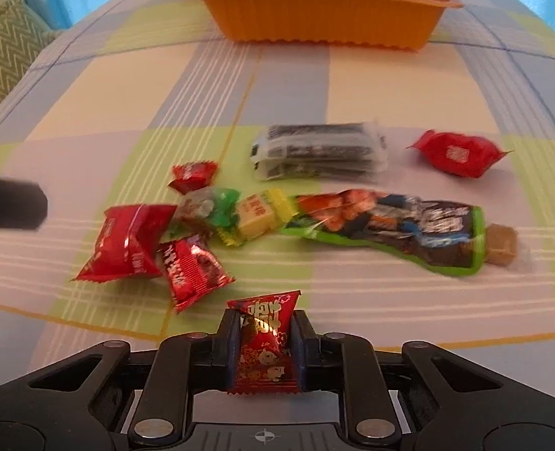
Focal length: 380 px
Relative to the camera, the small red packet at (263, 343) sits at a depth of 12.6 cm.
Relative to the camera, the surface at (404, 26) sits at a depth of 31.5 cm.
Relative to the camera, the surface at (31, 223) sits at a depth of 11.6 cm.
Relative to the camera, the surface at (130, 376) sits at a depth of 8.2 cm.
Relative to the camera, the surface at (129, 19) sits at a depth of 49.1 cm.
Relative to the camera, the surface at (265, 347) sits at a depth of 12.5 cm.
